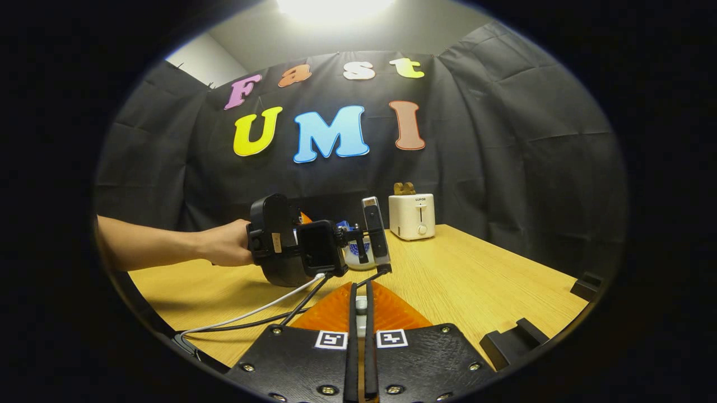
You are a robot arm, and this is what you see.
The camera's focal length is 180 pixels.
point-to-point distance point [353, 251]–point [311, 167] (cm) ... 54.6
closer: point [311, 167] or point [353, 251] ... point [353, 251]
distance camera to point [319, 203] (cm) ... 79.1
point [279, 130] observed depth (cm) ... 76.5
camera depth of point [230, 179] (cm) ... 75.4
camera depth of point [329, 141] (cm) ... 76.6
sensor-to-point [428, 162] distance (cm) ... 78.1
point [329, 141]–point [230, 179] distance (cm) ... 56.2
